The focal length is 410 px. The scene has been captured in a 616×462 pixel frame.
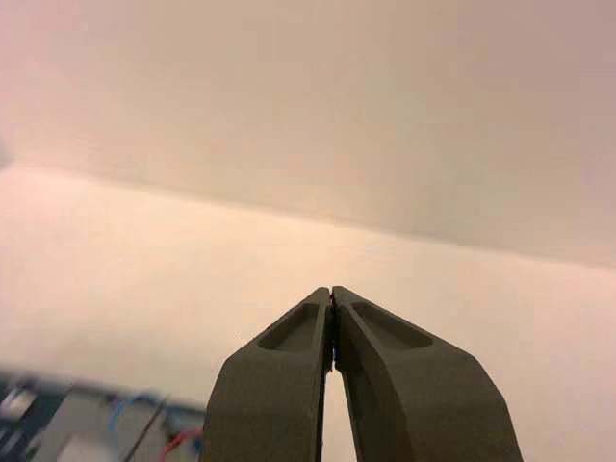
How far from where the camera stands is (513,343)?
50.0cm

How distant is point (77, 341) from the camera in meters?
0.514

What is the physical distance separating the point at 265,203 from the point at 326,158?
0.490 feet

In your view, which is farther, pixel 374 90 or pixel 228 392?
pixel 374 90

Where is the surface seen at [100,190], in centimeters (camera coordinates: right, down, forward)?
(-38.9, -7.7, 76.3)

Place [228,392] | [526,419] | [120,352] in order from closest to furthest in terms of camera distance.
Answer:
[228,392], [526,419], [120,352]

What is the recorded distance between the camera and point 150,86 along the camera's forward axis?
62.4 cm

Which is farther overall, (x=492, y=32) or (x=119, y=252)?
(x=119, y=252)

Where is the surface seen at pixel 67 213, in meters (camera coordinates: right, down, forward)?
(-0.422, -0.031, 0.712)

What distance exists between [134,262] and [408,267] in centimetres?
41.2

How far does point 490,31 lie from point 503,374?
1.280 feet

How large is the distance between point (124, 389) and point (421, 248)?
1.460 feet

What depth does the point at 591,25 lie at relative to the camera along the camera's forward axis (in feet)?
1.408

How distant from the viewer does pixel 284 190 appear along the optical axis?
2.218ft

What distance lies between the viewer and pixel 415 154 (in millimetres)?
572

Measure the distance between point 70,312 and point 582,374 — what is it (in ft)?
2.118

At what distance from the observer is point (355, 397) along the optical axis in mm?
111

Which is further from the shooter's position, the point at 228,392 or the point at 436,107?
the point at 436,107

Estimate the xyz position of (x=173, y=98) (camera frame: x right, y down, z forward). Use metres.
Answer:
(-0.206, -0.203, 0.625)

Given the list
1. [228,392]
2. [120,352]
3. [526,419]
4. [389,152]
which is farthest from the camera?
[389,152]

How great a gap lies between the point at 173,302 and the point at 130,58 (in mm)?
367

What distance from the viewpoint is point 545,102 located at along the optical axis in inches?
19.15

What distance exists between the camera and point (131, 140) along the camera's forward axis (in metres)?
0.702
